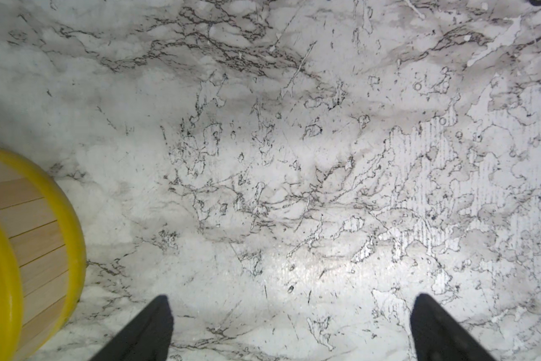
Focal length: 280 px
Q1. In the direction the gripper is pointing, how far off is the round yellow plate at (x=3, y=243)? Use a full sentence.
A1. The axial distance from the jaws to the round yellow plate at (x=3, y=243) is 6.6 centimetres.

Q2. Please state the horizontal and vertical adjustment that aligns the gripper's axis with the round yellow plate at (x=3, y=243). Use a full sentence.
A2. To line the gripper up with the round yellow plate at (x=3, y=243) in its own frame, it should move 17.0 centimetres left and 3.5 centimetres down.

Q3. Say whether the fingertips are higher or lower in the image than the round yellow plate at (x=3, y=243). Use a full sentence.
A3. In the image, the fingertips appear lower than the round yellow plate at (x=3, y=243).

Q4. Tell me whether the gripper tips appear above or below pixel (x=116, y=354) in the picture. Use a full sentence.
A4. In the picture, the gripper tips are above pixel (x=116, y=354).

